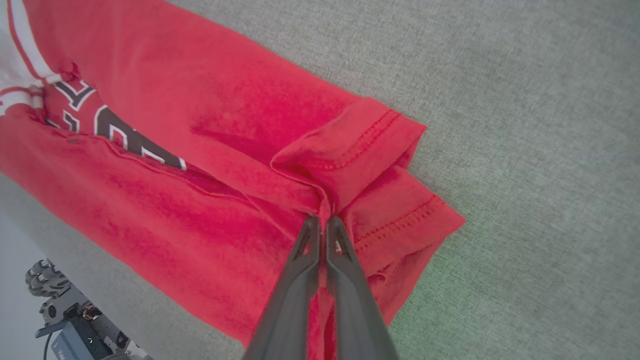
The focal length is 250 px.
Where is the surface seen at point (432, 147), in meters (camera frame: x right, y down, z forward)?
(0.054, -0.015, 0.118)

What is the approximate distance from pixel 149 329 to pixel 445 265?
0.655ft

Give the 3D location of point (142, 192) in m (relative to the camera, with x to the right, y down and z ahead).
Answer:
(-0.101, 0.008, 0.140)

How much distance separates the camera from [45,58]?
15.2cm

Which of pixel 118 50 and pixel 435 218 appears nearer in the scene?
pixel 435 218

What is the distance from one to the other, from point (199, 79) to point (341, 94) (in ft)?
0.253

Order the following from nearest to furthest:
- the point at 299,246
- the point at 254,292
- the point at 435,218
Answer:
the point at 299,246 → the point at 435,218 → the point at 254,292

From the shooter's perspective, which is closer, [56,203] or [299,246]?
[299,246]

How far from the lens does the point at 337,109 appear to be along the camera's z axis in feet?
0.385

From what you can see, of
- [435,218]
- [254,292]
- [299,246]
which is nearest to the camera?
[299,246]

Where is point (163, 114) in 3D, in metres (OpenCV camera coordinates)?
(-0.084, -0.035, 0.132)

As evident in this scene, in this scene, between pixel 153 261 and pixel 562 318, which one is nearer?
pixel 562 318

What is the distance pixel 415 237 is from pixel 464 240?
31mm

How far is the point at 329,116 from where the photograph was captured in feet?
0.383

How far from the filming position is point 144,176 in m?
0.142

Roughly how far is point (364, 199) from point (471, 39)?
3.73 inches

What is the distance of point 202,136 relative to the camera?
0.127 meters

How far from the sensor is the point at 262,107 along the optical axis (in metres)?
0.126

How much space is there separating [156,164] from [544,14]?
0.216 metres

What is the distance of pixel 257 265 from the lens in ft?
0.396

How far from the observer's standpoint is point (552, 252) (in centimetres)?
10.7

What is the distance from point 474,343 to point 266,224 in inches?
4.49

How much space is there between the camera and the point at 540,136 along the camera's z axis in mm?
110
